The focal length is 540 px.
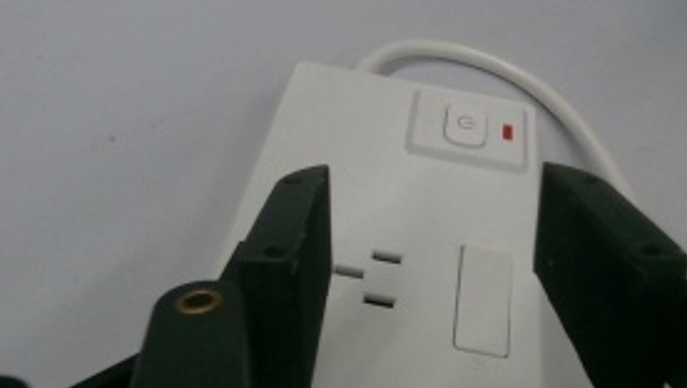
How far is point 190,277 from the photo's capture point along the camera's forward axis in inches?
6.51

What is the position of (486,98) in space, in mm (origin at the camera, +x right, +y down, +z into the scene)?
(49, -32, 179)

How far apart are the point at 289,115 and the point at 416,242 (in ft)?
0.190

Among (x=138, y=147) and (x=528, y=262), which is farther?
(x=138, y=147)

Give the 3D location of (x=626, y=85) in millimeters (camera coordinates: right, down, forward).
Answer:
(122, -47, 224)

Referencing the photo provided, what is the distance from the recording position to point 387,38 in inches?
9.15

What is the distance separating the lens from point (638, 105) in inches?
8.53

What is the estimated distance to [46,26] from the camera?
226mm

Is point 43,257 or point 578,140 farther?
point 578,140

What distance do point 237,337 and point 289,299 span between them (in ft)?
0.037

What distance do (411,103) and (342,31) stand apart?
7.4cm

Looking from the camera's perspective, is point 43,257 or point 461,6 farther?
point 461,6

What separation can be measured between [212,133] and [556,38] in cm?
15.8

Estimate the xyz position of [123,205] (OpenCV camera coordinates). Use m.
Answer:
(-0.071, 0.003, 0.179)

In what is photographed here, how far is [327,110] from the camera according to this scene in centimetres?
17.3

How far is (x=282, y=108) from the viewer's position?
0.173 metres

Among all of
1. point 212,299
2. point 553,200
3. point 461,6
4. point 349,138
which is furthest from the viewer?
point 461,6

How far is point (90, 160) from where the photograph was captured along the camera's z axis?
0.617ft

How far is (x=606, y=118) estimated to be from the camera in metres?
0.212

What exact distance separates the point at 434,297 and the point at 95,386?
88 mm

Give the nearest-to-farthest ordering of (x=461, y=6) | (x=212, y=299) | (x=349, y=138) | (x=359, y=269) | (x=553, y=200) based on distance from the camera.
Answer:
(x=212, y=299) < (x=553, y=200) < (x=359, y=269) < (x=349, y=138) < (x=461, y=6)

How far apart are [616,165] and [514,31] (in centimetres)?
8.2

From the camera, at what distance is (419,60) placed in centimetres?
22.4
